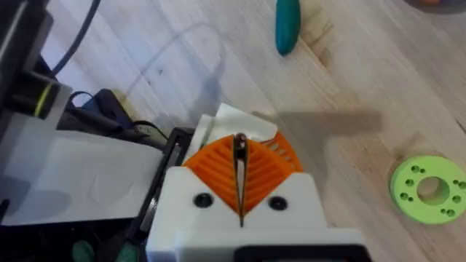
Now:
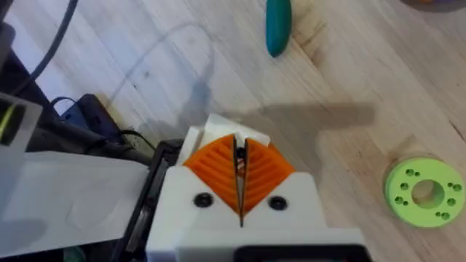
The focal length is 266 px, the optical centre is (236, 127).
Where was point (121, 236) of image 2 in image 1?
[136, 215]
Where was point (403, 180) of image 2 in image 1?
[408, 177]
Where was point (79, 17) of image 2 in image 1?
[99, 17]
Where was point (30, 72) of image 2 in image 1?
[52, 68]
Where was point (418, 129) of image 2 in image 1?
[423, 127]
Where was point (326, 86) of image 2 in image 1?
[333, 84]
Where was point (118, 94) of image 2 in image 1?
[133, 90]
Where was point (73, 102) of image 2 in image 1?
[90, 96]
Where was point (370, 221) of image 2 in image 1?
[376, 217]
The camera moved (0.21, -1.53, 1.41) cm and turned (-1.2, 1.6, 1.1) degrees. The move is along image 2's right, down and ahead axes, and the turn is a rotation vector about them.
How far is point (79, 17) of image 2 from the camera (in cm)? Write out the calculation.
In image 1: (99, 17)
Lens distortion: small
Without the rotation = (99, 17) rotated by (1.2, -1.6, -1.1) degrees = (86, 11)
Parallax in x = 86 - 79 = 7 px, too small to triangulate
Estimated depth ≈ 41.5 cm
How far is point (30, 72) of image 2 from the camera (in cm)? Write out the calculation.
In image 1: (52, 68)
Lens distortion: small
Without the rotation = (52, 68) rotated by (1.2, -1.6, -1.1) degrees = (39, 65)
Parallax in x = 39 - 30 = 9 px, too small to triangulate
Estimated depth ≈ 43.3 cm
